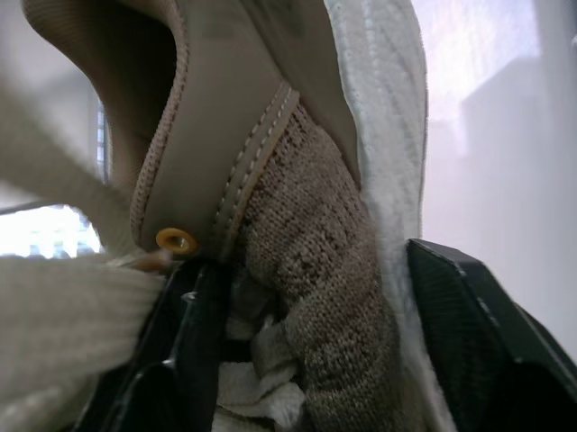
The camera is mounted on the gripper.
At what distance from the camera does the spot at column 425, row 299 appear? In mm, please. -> 88 mm.
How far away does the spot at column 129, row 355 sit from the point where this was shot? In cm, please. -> 6.6 cm.
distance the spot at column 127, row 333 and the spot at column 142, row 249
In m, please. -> 0.021 m.
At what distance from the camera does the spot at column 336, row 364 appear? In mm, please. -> 71 mm.
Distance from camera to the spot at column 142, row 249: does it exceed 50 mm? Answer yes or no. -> Yes.
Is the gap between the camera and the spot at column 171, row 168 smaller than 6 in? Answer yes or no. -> Yes.
